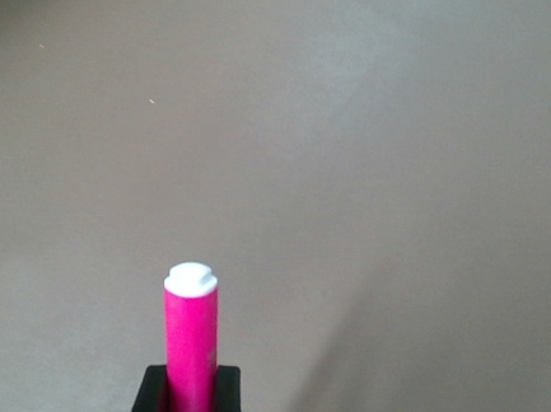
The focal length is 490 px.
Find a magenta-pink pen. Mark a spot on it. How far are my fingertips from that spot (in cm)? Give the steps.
Where the fingertips would meet: pixel (194, 397), depth ~ 16.4 cm
Magenta-pink pen: pixel (191, 285), depth ~ 13.3 cm
Ahead = object depth - fingertip depth = 13.3 - 16.4 = -3.1 cm
Right of the fingertips ~ 0.1 cm
Down from the fingertips ~ -4.2 cm
Total distance = sqrt(ahead**2 + right**2 + down**2) = sqrt((-3.1)**2 + 0.1**2 + (-4.2)**2) = 5.2 cm
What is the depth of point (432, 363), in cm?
38.1
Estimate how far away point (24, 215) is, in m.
0.433
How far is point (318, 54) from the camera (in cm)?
48.2
